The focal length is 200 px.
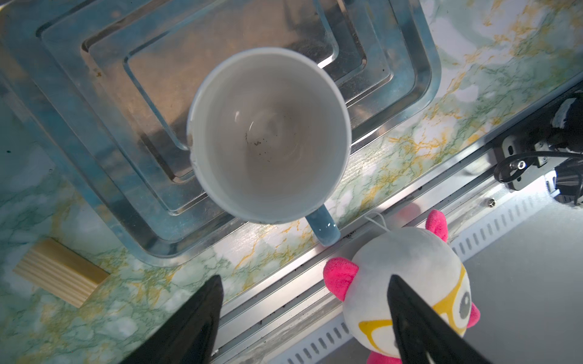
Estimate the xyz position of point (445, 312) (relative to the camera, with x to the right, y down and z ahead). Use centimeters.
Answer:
(11.1, 10.7, 16.2)

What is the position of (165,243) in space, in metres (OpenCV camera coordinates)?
(-0.139, 0.069, 0.203)

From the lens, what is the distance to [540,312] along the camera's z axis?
296 millimetres

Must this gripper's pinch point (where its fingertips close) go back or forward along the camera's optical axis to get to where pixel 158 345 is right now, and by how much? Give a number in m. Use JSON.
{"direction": "back", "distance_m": 0.036}

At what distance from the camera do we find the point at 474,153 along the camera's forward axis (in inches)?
9.79

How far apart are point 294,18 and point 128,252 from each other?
26.6 centimetres

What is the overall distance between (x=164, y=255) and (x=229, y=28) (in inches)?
8.23

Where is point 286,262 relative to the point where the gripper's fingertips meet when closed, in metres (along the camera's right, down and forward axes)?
(-0.019, 0.048, 0.135)

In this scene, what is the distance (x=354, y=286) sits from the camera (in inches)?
7.28

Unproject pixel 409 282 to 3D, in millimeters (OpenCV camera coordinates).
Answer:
(84, 85, 163)

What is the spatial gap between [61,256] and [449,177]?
0.40 m

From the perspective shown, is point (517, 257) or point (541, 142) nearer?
point (541, 142)

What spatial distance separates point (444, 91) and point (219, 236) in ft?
0.92

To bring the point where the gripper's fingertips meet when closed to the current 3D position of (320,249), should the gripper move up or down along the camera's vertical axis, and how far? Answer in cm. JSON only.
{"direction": "down", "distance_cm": 3.5}

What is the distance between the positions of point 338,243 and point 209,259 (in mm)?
142

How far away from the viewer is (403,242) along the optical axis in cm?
18.1

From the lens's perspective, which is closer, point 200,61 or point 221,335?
point 200,61

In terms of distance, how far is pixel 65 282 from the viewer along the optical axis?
0.18 m

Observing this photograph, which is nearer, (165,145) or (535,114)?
(165,145)

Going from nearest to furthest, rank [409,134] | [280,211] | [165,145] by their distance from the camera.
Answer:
[280,211], [165,145], [409,134]

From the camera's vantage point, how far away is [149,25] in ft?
0.57

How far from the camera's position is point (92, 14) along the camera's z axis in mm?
167

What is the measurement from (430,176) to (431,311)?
0.663ft

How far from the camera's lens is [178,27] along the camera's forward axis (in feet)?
0.58

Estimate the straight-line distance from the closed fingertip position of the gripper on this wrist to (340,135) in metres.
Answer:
0.07

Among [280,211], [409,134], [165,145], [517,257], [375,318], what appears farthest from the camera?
[517,257]

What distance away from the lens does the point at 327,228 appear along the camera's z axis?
0.13 metres
